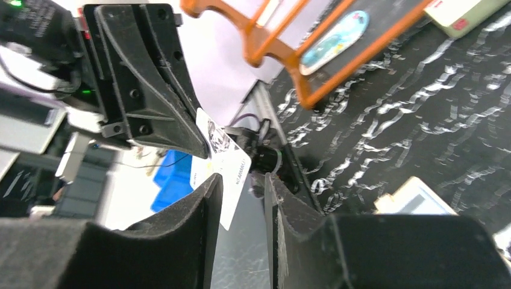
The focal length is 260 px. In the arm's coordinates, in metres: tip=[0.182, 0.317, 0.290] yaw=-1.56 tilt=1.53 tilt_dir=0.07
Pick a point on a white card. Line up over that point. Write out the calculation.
White card: pixel (228, 162)
Where the gripper would land: (450, 249)
Offset right in the picture ≈ -0.011 m
Offset up in the picture ≈ 0.014 m
Picture right, in the arm's axes = (cos(yaw), sin(yaw)) = (cos(-1.56), sin(-1.56)) = (0.011, -1.000)
Picture up, in the arm's axes = (-sin(yaw), cos(yaw)) = (1.000, 0.011)
Move = offset right × picture right + offset up × picture up = -0.011 × (0.011, -1.000) + 0.014 × (1.000, 0.011) = (0.014, 0.011) m
New position = tip + move = (0.182, 0.317) + (0.014, 0.011) = (0.196, 0.328) m
Length of the move = √(0.014² + 0.011²) = 0.018 m
Lined up to begin with (within 0.02 m)? 0.018 < 0.02, so yes
